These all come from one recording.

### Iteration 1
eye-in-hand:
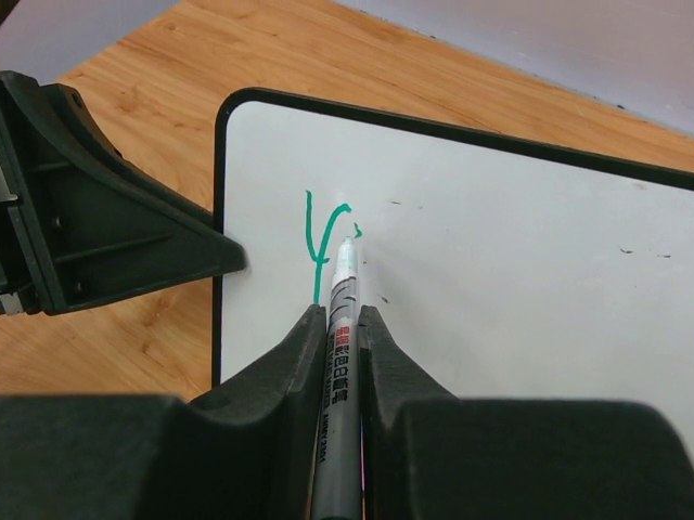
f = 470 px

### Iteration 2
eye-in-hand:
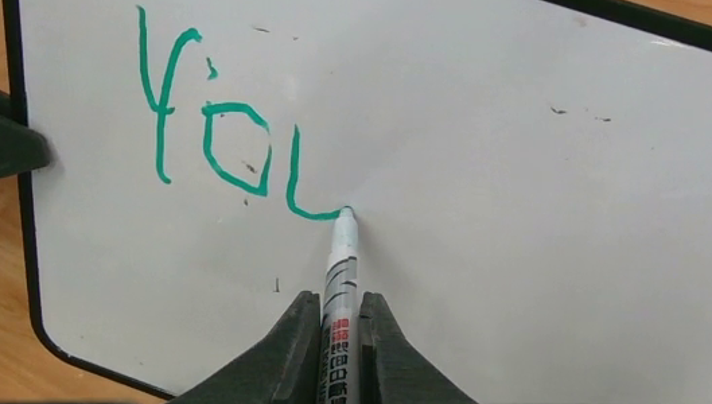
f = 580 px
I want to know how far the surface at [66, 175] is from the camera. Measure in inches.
Maybe 8.6 inches.
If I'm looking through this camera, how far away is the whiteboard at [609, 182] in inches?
I'd say 6.8 inches.
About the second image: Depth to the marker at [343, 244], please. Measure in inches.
6.8 inches.
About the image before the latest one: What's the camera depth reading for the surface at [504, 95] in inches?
Roughly 18.8 inches from the viewpoint.
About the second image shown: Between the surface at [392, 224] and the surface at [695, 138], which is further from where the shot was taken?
The surface at [392, 224] sits farther back.
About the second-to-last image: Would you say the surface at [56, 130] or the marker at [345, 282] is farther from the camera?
The more distant is the surface at [56, 130].
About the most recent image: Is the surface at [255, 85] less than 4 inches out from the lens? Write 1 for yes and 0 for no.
0
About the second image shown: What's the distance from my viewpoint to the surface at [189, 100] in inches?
Approximately 7.6 inches.
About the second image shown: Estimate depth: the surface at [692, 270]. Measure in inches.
It's about 7.0 inches away.
